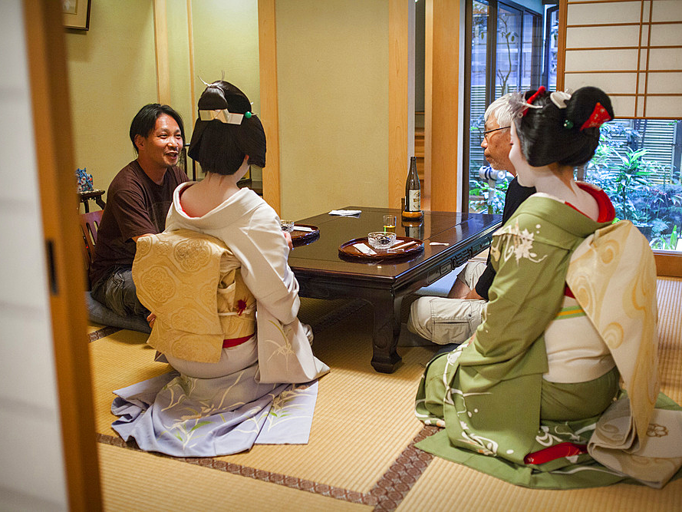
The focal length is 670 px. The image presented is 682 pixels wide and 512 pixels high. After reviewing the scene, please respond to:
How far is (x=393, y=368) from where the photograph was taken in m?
2.94

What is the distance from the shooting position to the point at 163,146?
11.9 ft

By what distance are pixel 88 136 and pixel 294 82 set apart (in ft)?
5.63

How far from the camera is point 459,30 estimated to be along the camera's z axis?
5364mm

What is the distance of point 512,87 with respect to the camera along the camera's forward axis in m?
5.65

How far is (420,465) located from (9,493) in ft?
4.11

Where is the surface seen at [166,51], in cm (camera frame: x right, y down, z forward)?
(-155, -180, 594)

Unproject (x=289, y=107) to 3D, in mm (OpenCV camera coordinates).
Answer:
(-436, -1256, 5675)

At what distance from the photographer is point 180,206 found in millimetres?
2596

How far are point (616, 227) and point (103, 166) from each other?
4.53 metres

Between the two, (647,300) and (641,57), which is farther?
(641,57)

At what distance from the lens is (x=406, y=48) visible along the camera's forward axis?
508 cm

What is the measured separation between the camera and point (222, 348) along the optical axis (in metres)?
2.54

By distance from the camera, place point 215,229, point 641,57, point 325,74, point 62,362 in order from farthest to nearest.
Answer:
point 325,74 > point 641,57 > point 215,229 > point 62,362

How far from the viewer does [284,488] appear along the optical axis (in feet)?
6.79

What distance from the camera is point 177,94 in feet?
19.9

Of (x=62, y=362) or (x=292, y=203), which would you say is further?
(x=292, y=203)

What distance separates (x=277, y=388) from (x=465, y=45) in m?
3.84

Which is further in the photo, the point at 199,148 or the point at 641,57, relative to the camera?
the point at 641,57

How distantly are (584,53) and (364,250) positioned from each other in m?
2.50

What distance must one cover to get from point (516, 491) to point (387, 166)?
363 cm

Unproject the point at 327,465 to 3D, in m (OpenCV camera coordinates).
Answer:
(-0.04, 0.69, 2.20)

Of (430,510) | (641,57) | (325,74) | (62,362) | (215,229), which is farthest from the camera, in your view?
(325,74)
